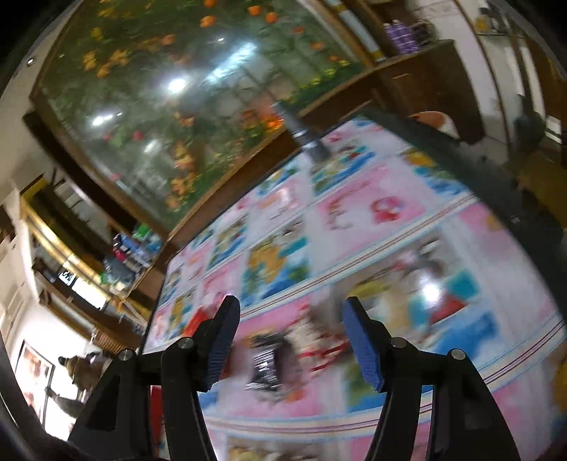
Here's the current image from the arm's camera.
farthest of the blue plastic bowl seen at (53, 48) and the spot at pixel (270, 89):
no blue plastic bowl in this image
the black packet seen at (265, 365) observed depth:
0.190 m
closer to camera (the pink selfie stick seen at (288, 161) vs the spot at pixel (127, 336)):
no pink selfie stick in view
